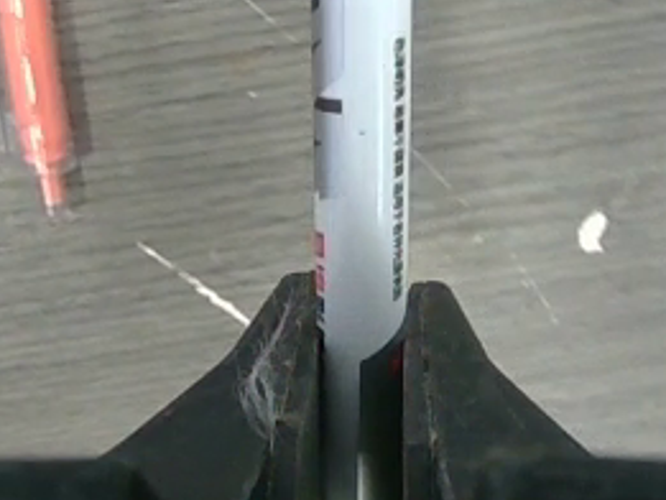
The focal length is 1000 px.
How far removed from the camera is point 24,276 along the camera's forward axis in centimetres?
21.7

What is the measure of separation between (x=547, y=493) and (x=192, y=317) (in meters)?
0.186

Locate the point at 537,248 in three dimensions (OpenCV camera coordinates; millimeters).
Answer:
(44, 0, 215)

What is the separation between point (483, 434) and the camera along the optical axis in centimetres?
8.9

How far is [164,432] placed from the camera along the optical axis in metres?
0.091

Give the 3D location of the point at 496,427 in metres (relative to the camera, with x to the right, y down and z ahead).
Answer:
(0.015, 0.016, 0.091)

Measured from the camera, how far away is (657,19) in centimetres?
19.8

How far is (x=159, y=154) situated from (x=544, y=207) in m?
0.082

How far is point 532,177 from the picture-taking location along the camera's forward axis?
20.9 centimetres

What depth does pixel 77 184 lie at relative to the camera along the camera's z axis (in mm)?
210

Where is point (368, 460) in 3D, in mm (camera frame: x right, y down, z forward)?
(4, 24, 118)

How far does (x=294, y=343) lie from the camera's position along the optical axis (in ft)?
0.381

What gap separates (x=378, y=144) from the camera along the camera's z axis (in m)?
0.100

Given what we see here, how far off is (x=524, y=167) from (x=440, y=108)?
22 millimetres

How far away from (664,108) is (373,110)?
0.125m

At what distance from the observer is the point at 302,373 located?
0.108m

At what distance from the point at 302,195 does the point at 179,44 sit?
0.131 ft
